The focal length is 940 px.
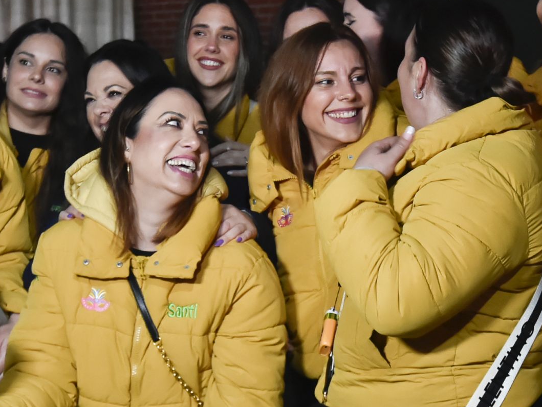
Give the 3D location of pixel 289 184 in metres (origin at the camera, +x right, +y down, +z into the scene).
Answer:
(0.05, -0.05, 2.58)

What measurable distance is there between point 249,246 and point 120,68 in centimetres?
108

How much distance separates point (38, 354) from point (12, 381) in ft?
0.30

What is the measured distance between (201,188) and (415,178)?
0.77 m

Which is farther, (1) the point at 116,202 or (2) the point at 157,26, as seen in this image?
(2) the point at 157,26

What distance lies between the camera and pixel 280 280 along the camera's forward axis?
252 centimetres

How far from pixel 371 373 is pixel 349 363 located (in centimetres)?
6

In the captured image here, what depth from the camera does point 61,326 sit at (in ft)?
7.56

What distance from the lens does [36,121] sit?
11.1ft

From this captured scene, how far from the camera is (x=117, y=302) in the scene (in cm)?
225

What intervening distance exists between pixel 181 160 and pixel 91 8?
5.52 m

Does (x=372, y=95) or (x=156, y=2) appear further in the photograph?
(x=156, y=2)

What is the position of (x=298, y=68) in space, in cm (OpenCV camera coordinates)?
(7, -37, 257)

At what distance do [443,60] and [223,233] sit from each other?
2.45ft

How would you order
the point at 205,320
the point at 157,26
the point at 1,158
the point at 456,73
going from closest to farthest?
1. the point at 456,73
2. the point at 205,320
3. the point at 1,158
4. the point at 157,26

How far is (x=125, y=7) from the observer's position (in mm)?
7843

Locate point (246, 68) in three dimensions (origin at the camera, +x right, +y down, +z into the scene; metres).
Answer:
(-0.09, -0.49, 3.43)

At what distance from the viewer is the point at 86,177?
2.60 metres

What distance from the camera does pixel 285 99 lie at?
8.44 ft

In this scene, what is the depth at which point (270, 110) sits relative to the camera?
2603 mm

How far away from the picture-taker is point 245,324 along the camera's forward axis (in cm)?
221

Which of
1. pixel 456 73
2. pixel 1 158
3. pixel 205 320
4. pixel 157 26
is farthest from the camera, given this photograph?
pixel 157 26

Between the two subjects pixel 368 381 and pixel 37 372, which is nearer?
pixel 368 381
